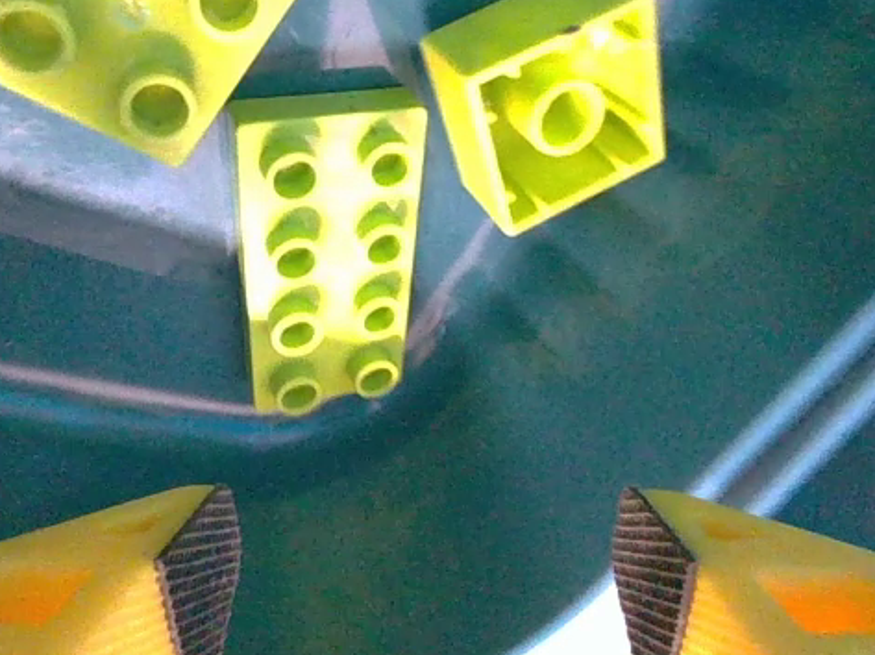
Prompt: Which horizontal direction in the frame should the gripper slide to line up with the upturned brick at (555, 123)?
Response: right

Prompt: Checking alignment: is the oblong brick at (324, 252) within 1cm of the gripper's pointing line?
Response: no

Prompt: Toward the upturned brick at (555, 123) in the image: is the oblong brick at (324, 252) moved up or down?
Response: up

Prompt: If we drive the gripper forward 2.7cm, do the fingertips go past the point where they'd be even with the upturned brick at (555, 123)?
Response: no

